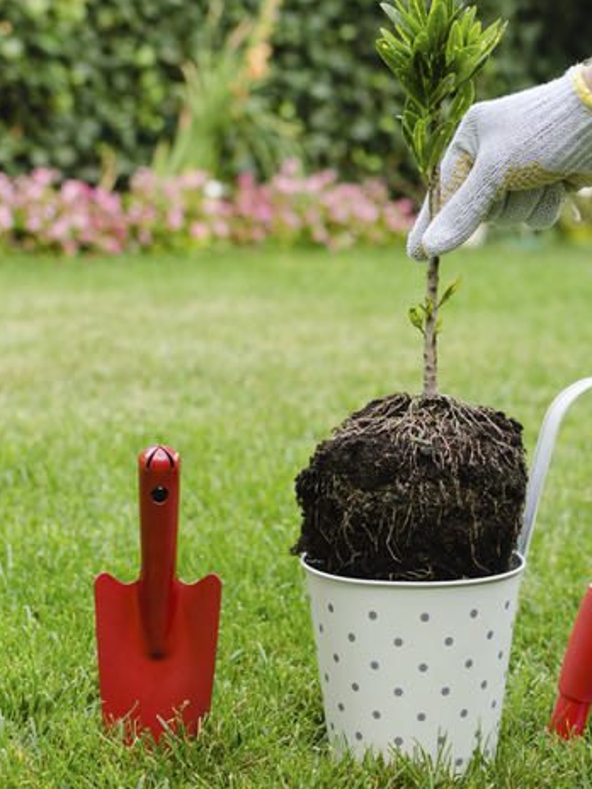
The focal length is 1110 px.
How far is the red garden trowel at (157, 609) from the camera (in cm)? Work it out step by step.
Opposite edges: (157, 445), (157, 740)
True size ≈ 38.7 cm
Size in the image = 740 − 445 = 295 px
Depth = focal length × true size ÷ size in the image = 1110 × 38.7 ÷ 295 = 145.6 cm
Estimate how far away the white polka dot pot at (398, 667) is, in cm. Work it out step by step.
Opposite edges: (302, 567), (523, 567)
True size ≈ 28.5 cm
Size in the image = 523 − 302 = 221 px
Depth = focal length × true size ÷ size in the image = 1110 × 28.5 ÷ 221 = 143.1 cm
